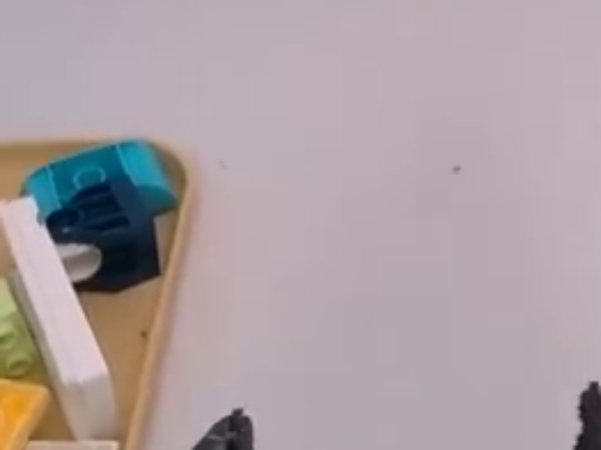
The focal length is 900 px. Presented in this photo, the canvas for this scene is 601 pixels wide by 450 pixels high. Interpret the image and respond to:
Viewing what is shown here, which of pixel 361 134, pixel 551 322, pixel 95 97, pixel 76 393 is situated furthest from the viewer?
pixel 95 97

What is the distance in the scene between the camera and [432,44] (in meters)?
0.47

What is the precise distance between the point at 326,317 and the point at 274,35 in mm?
196

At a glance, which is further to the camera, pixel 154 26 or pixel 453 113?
pixel 154 26

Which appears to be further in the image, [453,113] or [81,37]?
[81,37]

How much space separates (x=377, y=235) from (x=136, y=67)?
7.07 inches

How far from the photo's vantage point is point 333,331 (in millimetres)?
355

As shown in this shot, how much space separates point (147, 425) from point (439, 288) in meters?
0.12

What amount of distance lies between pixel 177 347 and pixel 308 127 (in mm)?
133

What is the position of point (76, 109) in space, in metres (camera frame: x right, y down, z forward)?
(-0.113, -0.060, 0.467)

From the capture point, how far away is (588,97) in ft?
1.41

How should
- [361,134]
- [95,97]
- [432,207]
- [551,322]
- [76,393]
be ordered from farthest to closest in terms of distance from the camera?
1. [95,97]
2. [361,134]
3. [432,207]
4. [551,322]
5. [76,393]

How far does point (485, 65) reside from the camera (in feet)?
1.50

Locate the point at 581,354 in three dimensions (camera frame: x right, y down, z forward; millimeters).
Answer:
(106, 49, 334)

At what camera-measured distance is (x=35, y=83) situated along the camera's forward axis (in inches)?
19.09

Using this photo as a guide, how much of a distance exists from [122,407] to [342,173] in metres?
0.14

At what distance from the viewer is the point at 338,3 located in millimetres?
510

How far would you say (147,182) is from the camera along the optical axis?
390 millimetres

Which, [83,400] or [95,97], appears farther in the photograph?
[95,97]

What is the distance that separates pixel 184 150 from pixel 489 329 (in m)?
0.17

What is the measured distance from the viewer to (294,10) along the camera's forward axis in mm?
509

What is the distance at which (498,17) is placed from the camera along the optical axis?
0.49m

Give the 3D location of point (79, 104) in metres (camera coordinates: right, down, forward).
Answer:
(-0.112, -0.063, 0.470)
